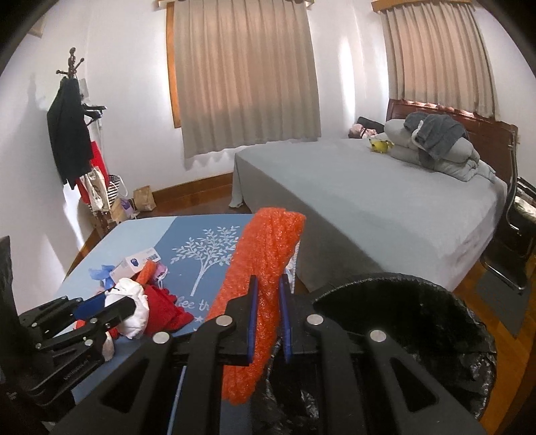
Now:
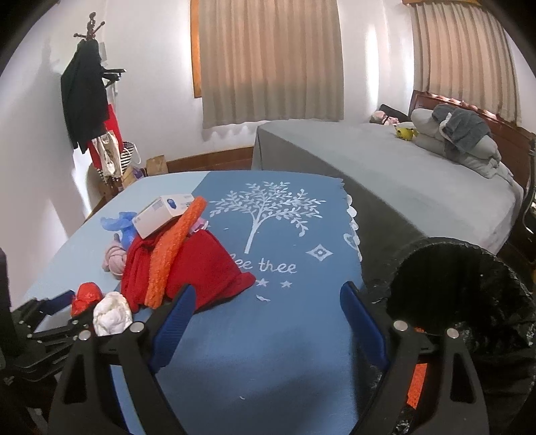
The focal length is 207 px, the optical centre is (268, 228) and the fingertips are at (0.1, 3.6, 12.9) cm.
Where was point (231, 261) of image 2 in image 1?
[169, 306]
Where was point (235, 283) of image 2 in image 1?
[175, 321]
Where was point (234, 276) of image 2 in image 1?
[174, 316]
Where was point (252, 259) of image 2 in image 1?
[195, 300]
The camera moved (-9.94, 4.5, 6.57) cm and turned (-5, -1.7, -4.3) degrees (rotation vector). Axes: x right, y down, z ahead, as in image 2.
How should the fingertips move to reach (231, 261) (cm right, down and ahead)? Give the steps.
In image 1: (169, 306)
Lens distortion: too large to triangulate
Depth ≈ 19.2 cm
Right of the camera ≈ -3.5 cm
Down from the camera ≈ 3.2 cm
Offset = (right, down, depth) - fingertips = (-3.5, 3.2, 19.2) - (0.1, 3.6, 12.9) = (-3.6, -0.4, 6.3) cm
Would the fingertips close on that exact spot? no
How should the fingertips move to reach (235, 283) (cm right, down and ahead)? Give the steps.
In image 1: (175, 321)
Lens distortion: too large to triangulate
Depth ≈ 20.0 cm
Right of the camera ≈ -3.4 cm
Down from the camera ≈ 5.6 cm
Offset = (right, down, depth) - fingertips = (-3.4, 5.6, 20.0) - (0.1, 3.6, 12.9) = (-3.5, 2.0, 7.1) cm
Would the fingertips close on that exact spot? no
